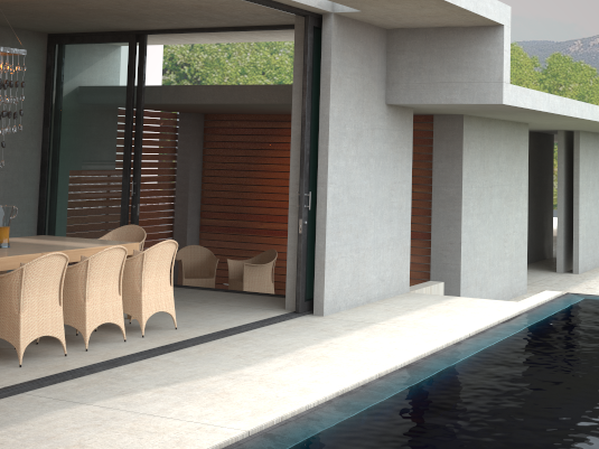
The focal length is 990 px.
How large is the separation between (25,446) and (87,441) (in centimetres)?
35

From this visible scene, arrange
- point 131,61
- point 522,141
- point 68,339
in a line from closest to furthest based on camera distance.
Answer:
1. point 68,339
2. point 131,61
3. point 522,141

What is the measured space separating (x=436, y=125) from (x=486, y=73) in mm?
3275

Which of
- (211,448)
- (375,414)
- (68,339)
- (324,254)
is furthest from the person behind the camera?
(324,254)

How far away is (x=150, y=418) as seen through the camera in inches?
267

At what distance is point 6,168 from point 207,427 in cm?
771

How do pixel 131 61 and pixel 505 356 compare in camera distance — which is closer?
pixel 505 356

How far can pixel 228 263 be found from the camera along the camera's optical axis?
48.8 ft

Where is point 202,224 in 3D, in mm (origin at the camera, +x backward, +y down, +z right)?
(-17063, -21, -1629)

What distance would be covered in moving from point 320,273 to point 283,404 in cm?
380

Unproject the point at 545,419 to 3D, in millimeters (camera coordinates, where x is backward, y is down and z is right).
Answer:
(-6827, 1298, 1660)

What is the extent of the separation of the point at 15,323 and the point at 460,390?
3.49 metres

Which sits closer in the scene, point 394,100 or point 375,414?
point 375,414

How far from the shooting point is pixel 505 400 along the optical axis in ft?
24.1

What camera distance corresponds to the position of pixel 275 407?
707 cm

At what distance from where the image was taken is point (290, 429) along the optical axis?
21.5ft

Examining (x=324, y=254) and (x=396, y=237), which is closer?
(x=324, y=254)

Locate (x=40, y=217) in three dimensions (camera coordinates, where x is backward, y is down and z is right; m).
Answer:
(-13.81, -0.12, -3.47)

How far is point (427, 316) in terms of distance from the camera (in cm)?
1095

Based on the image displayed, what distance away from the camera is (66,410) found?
6.95 m

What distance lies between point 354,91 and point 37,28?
4606mm

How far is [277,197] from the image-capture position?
16318mm

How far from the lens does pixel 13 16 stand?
1189cm
